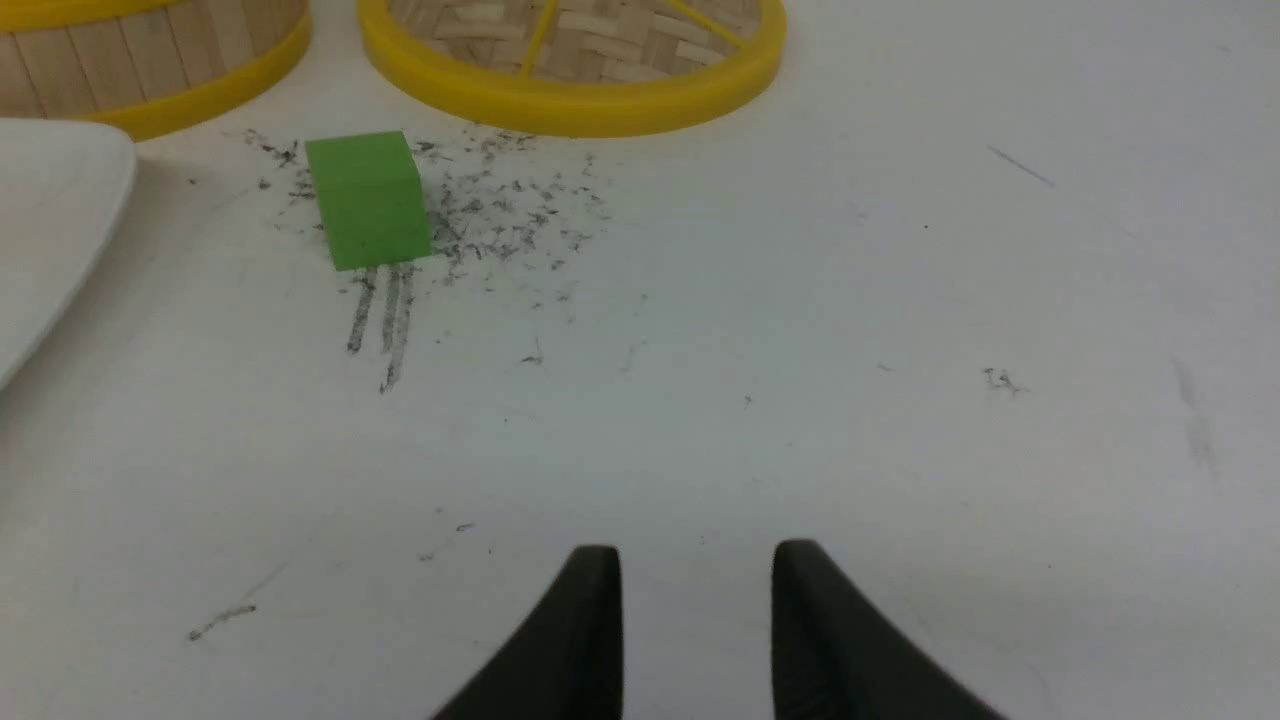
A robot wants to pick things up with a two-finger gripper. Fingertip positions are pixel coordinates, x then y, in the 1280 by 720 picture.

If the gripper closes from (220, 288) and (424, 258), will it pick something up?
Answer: No

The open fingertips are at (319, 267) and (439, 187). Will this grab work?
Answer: Yes

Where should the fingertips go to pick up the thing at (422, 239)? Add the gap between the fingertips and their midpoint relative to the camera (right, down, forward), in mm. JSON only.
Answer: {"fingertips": [[290, 232], [449, 211]], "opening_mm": 57, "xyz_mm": [-106, -58, 336]}

